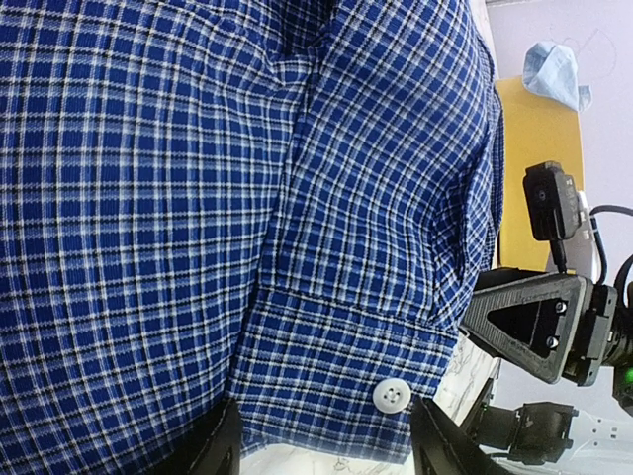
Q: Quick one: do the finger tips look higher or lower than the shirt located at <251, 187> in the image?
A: Lower.
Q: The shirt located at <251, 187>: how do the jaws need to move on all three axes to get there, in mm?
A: Left: 21 millimetres / up: 63 millimetres / forward: 28 millimetres.
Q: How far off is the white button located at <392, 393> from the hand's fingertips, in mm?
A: Approximately 24 millimetres.
